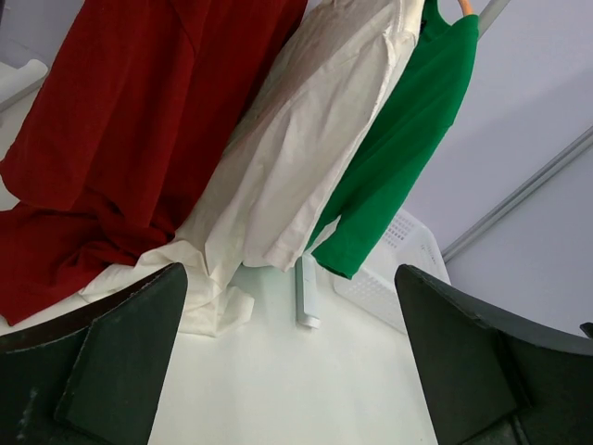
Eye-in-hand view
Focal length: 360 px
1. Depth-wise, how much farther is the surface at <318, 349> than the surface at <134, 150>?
24.1 cm.
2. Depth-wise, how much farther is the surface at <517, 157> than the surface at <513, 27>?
22.3 cm.
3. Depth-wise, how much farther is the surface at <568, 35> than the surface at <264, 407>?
28.4 cm.
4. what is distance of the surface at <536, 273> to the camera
90.9 cm.
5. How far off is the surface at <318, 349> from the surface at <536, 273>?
67.7 cm.
